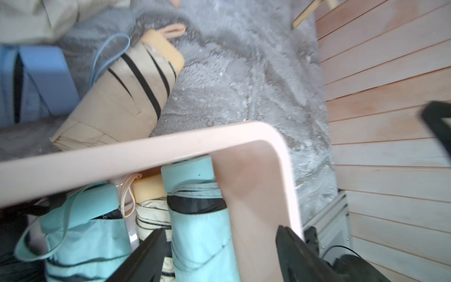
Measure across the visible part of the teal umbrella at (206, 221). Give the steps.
Real size ≈ 5.7 cm
Opposite edges: (171, 228), (229, 217)
Size in pixels = √((229 - 171)² + (228 - 217)²) = 59 px
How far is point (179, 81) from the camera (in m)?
0.224
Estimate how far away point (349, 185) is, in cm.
50.5
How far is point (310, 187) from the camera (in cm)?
40.1
